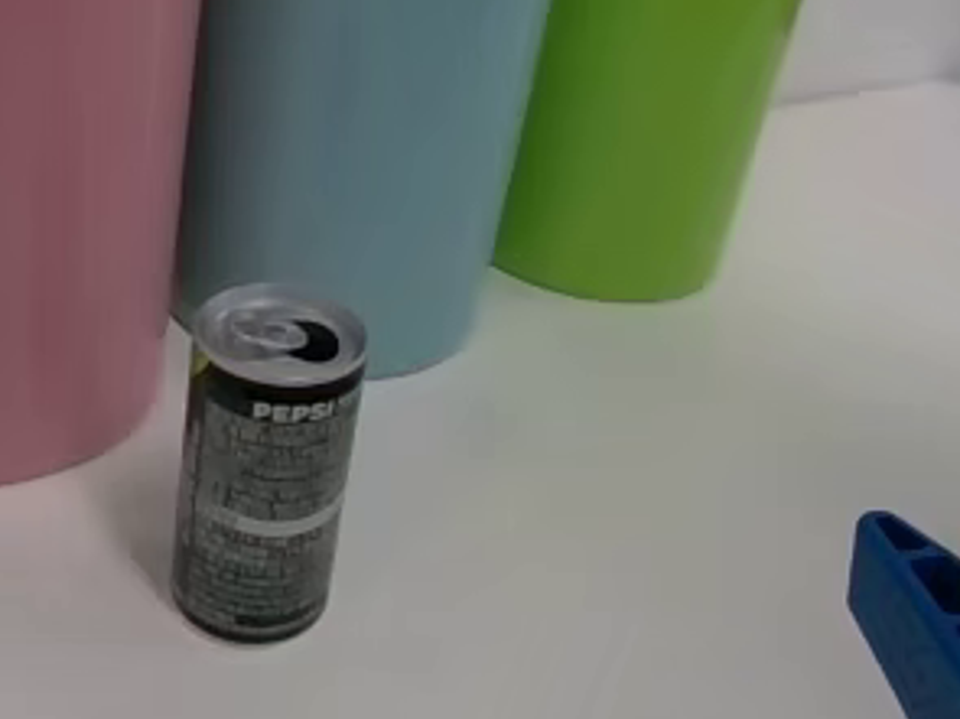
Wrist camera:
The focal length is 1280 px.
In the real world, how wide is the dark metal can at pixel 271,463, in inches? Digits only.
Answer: 2.0
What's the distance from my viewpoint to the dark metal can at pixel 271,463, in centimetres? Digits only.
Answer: 37.1
